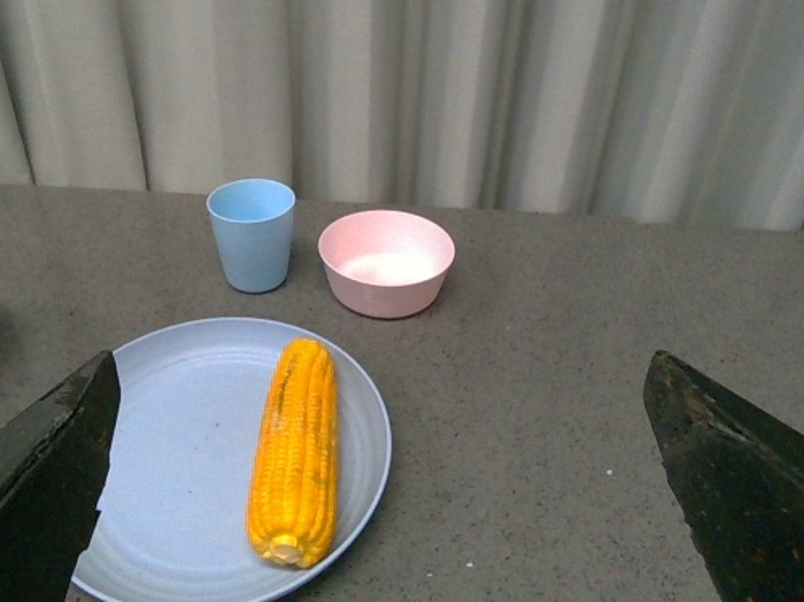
camera range to the plate:
36.4 centimetres
the corn est. width:
4.7 centimetres
camera depth of the corn:
34.0 centimetres
